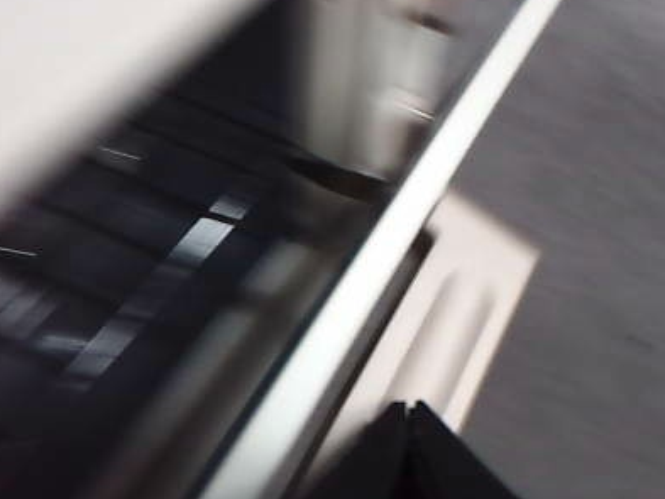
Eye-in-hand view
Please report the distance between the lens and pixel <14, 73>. 14 centimeters
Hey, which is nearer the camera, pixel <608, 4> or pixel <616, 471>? pixel <616, 471>
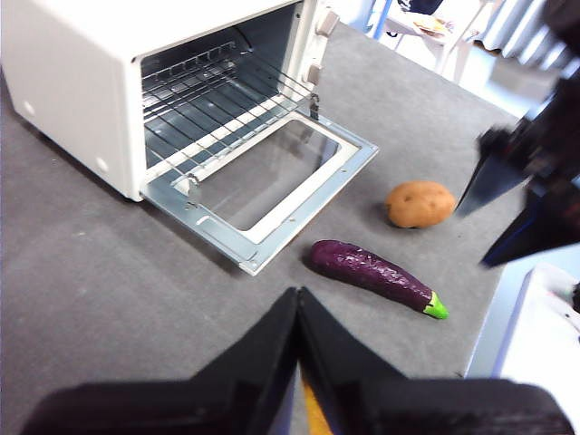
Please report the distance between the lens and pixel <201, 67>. 63 centimeters
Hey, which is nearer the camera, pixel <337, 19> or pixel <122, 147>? pixel <122, 147>
